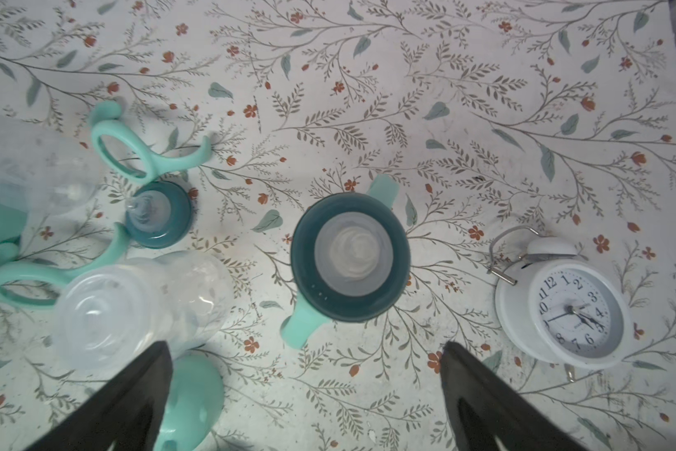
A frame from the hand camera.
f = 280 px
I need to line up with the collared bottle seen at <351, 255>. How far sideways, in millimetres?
Best guess: 21 mm to the right.
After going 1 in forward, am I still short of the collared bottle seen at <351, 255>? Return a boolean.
True
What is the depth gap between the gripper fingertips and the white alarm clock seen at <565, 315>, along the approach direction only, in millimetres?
Close to 113 mm.
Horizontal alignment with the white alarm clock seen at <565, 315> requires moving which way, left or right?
The white alarm clock seen at <565, 315>? right.
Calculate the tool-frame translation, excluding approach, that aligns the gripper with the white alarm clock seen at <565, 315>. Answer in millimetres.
It's 224 mm to the right and 102 mm down.
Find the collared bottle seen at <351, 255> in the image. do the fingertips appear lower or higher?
In the image, the fingertips appear lower than the collared bottle seen at <351, 255>.
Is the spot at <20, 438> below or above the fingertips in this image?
The spot at <20, 438> appears below the fingertips in the image.
